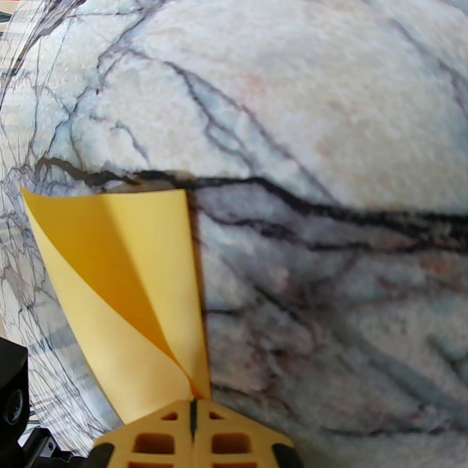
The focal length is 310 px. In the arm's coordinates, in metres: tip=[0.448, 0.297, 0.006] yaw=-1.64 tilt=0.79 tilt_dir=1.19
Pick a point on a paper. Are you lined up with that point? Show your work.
Paper: pixel (117, 254)
Going straight down, the gripper lands at: (203, 389)
Offset right in the picture ≈ -0.032 m
Offset up in the picture ≈ 0.041 m
Picture right, in the arm's axes = (cos(yaw), sin(yaw)) = (cos(-1.64), sin(-1.64)) = (-0.069, -0.998)
Picture up, in the arm's axes = (-sin(yaw), cos(yaw)) = (0.998, -0.069)
Move = offset right × picture right + offset up × picture up = -0.032 × (-0.069, -0.998) + 0.041 × (0.998, -0.069) = (0.043, 0.029) m
New position = tip + move = (0.448, 0.297) + (0.043, 0.029) = (0.491, 0.326) m
Length of the move = √(0.043² + 0.029²) = 0.052 m
Lined up (within 0.02 m)? 0.052 ≥ 0.02, so no
